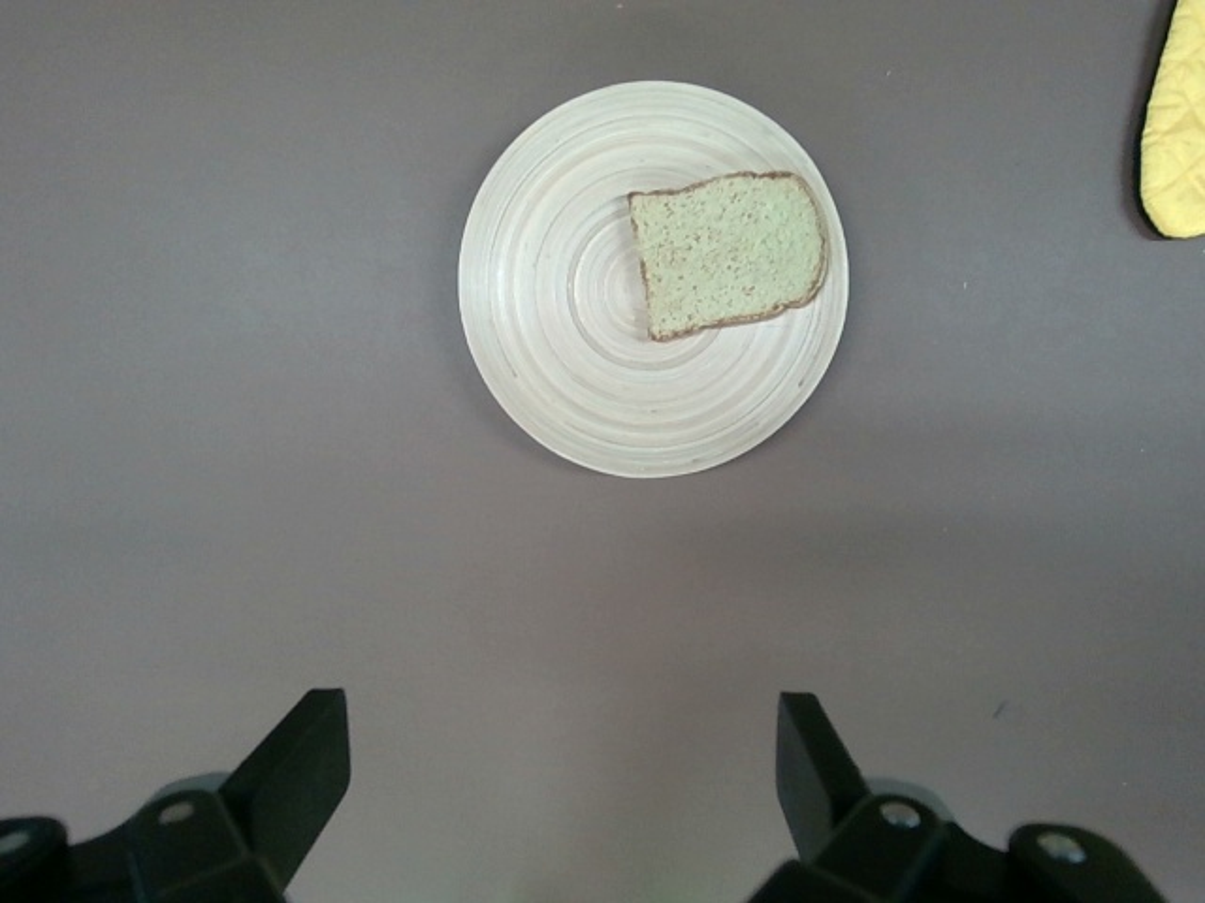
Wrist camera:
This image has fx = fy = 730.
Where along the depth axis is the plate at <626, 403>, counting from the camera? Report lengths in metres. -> ~0.598 m
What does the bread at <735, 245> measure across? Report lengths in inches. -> ~5.6 in
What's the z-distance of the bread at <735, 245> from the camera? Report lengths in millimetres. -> ~558 mm
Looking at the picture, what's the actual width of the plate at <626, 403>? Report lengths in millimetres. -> ~298 mm
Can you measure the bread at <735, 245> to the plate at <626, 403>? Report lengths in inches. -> ~5.9 in
